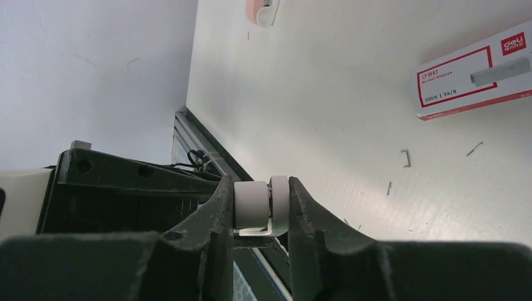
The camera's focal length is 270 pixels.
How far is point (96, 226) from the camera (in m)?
0.16
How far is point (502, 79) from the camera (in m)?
0.15
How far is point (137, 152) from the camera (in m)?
0.74
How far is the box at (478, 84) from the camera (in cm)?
16.7
